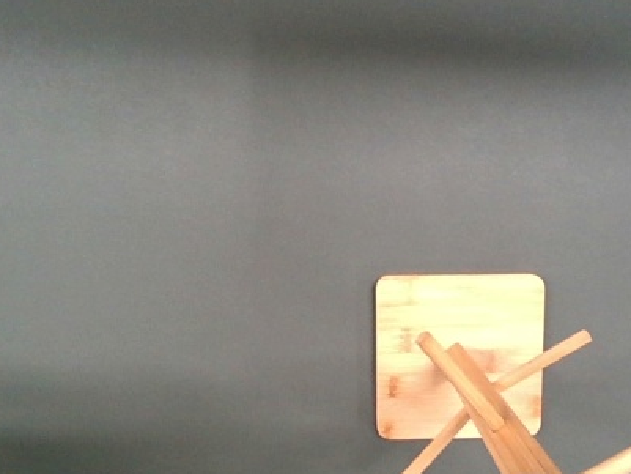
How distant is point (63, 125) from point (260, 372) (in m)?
0.298

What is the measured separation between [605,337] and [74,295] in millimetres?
518

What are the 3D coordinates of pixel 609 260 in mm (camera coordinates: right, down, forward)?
(286, 23, 571)

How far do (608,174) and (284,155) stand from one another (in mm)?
311

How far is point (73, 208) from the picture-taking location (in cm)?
59.9

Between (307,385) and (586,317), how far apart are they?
0.923 feet

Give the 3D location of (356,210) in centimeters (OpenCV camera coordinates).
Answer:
(4.0, -2.5, 58.4)

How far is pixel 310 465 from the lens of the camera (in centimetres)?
59.3

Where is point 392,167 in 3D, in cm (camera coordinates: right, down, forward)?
(7.4, -6.5, 58.1)

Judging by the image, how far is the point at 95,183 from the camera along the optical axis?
0.597m

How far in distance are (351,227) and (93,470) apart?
1.151 ft

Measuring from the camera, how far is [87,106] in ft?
1.954

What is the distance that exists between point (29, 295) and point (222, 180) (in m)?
0.218

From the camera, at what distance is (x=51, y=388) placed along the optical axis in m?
0.605

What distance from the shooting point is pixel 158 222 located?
23.42 inches

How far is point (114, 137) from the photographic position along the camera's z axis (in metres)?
0.595

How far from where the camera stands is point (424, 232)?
580 mm

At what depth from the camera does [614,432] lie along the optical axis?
1.884 ft
